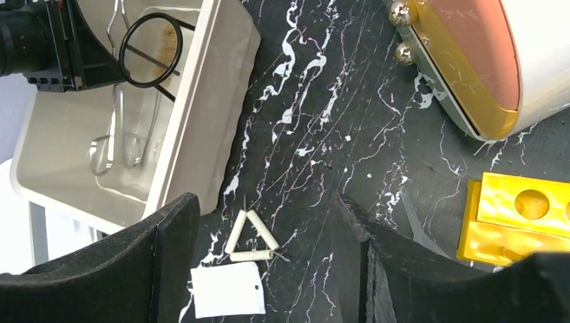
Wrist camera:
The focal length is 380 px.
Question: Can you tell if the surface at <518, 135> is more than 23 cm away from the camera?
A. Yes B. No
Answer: A.

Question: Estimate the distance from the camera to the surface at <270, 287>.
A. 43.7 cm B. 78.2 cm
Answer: A.

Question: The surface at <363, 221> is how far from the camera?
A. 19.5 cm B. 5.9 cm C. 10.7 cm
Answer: C.

